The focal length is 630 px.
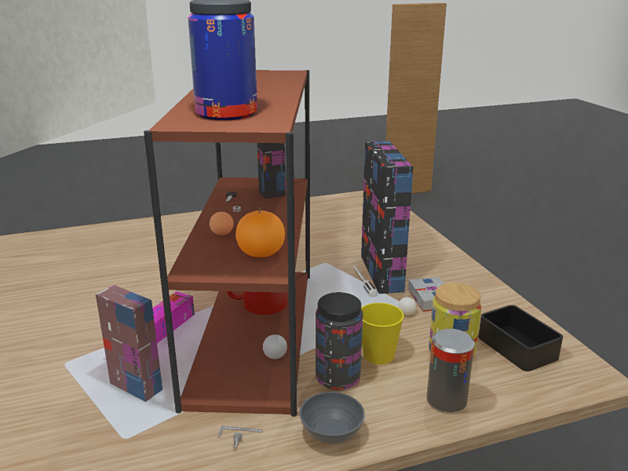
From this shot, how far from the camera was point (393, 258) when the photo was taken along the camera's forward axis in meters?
1.33

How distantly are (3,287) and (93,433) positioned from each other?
57.1 cm

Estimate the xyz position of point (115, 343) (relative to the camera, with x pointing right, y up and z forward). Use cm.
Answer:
(-32.2, -17.5, 102.1)

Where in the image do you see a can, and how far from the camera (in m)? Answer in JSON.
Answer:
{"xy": [450, 370], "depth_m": 0.972}

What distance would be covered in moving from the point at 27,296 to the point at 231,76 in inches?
31.10

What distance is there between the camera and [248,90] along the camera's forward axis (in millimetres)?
868

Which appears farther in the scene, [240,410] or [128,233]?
[128,233]

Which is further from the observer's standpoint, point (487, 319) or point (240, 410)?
point (487, 319)

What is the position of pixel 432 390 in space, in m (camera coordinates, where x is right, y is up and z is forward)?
(0.190, -0.248, 1.007)

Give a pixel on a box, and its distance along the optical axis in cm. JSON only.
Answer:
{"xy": [386, 215], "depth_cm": 128.2}

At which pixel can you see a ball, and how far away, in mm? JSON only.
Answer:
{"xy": [407, 305], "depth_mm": 1259}

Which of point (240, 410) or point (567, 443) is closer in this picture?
point (240, 410)

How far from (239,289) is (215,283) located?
3.5cm

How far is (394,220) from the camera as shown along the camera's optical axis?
50.75 inches

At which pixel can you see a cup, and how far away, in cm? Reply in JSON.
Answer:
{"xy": [381, 337], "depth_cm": 109.4}

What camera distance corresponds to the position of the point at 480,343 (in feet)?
3.90

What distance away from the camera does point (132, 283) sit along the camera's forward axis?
4.592 feet

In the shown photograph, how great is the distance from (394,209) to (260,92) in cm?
39.0

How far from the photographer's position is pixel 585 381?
3.563 ft

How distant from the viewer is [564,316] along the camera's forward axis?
2.71 metres

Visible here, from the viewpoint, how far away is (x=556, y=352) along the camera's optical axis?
1.13 metres
